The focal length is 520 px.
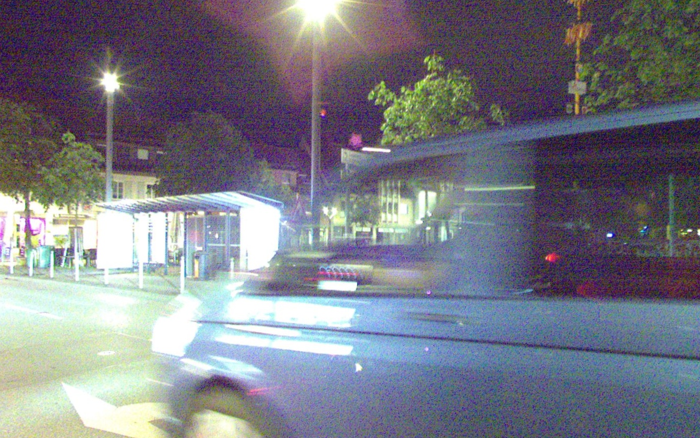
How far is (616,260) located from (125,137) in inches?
1754

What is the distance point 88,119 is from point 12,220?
1192 cm

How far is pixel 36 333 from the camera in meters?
7.61

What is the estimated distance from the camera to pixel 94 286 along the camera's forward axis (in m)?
15.1

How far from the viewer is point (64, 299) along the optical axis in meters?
12.4

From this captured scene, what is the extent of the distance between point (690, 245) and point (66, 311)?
11.1 meters

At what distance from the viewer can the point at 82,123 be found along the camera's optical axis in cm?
4066

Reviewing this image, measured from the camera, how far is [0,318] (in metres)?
9.15

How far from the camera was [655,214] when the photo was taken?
1.67 metres

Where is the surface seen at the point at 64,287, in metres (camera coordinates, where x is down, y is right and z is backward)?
(2.09, -8.86, -15.66)

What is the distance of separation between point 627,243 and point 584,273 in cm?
34

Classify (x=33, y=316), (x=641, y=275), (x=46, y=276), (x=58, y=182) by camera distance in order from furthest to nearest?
(x=58, y=182), (x=46, y=276), (x=33, y=316), (x=641, y=275)

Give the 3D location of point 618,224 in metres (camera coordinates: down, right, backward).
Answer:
(0.02, 0.89, -1.78)

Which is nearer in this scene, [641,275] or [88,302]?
[641,275]

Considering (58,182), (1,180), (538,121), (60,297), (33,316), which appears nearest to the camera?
(538,121)

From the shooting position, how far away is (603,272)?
175 centimetres

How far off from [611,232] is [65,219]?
4088 cm

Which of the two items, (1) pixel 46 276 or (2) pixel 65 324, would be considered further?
(1) pixel 46 276

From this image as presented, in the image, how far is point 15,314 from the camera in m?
9.60

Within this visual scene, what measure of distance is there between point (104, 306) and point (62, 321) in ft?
7.47

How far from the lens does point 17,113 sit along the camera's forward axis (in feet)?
82.4

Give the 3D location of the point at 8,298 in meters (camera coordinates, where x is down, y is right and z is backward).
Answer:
(1.90, -8.34, -12.23)
